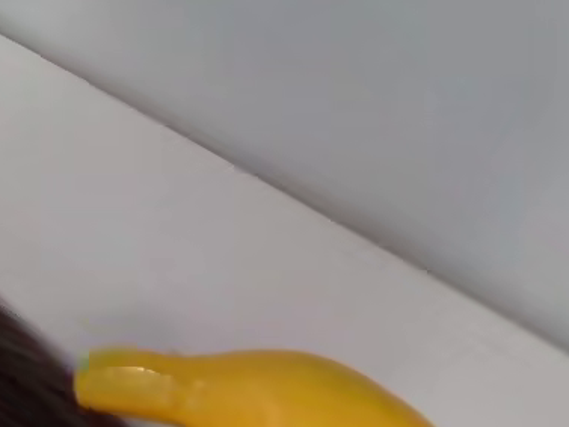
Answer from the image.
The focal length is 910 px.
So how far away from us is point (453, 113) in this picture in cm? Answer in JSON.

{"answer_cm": 47.3}

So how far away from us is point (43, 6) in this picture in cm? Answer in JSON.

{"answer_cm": 65.2}

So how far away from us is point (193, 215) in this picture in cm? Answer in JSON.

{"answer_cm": 58.5}

